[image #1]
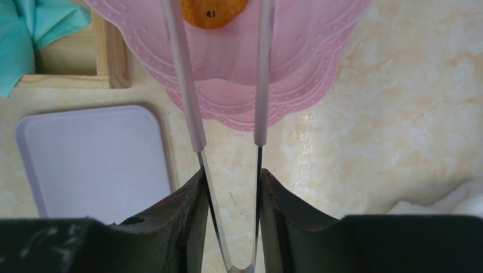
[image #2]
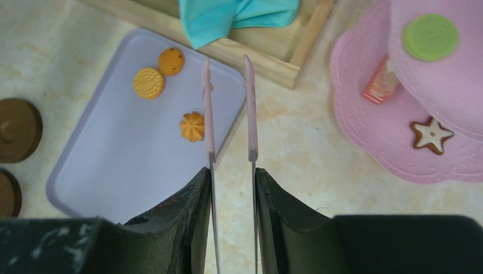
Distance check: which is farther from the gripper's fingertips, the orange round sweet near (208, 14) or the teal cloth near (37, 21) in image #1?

The teal cloth

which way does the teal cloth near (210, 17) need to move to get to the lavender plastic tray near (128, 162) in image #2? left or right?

Left

